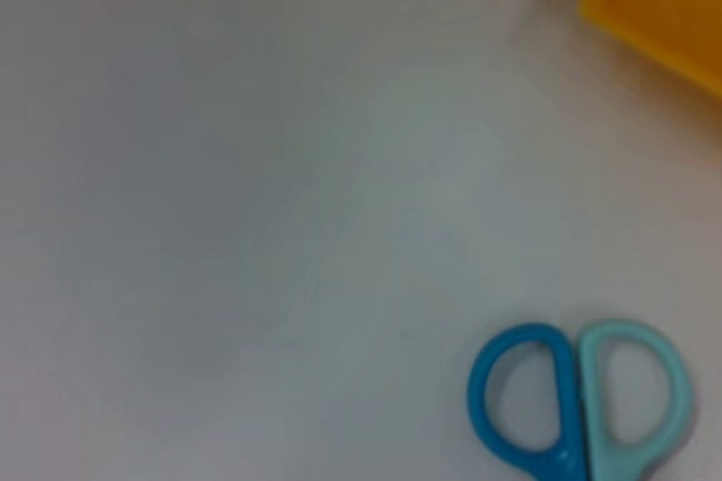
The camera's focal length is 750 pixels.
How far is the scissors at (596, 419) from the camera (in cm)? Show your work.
Actual size ≈ 5.2 cm
Edges: (471, 419), (690, 419)
Apparent size = 690 - 471 = 219 px
Depth = focal length * actual size / apparent size = 750 * 5.2 / 219 = 17.8 cm
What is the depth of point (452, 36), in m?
0.198
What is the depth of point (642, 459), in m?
0.181
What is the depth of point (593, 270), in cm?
19.1
